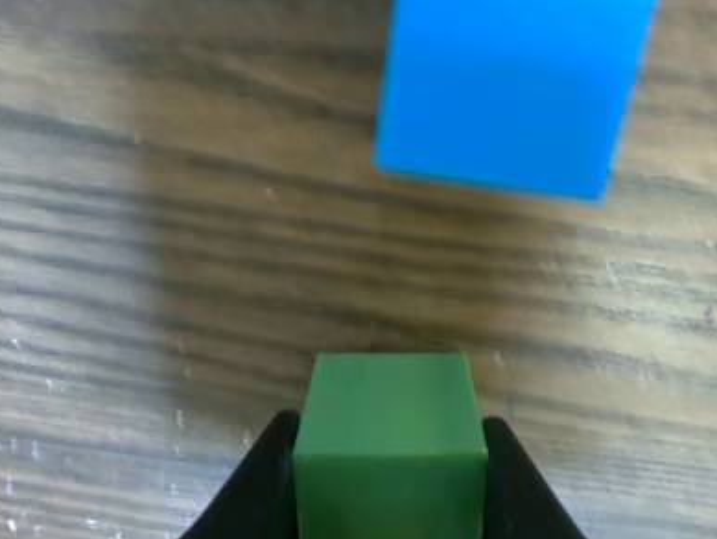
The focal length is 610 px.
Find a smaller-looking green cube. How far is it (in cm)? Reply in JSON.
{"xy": [389, 451], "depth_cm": 7.8}
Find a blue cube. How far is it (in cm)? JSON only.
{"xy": [524, 2], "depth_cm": 6.0}
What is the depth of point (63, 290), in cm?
10.4
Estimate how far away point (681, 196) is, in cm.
9.3
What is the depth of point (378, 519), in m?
0.08
